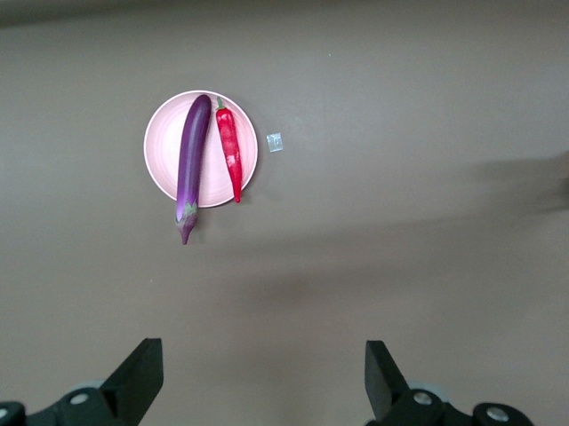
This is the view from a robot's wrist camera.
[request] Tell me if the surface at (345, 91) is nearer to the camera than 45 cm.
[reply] No
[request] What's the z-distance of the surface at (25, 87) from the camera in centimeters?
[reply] ~61.3 cm
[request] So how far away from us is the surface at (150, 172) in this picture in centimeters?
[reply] ~59.6 cm
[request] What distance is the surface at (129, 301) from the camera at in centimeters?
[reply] ~66.0 cm
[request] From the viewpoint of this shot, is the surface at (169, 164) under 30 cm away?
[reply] No
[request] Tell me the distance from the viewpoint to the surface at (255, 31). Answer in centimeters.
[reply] ~58.1 cm
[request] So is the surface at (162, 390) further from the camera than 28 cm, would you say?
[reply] Yes
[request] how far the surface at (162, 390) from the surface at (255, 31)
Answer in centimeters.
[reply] ~69.8 cm
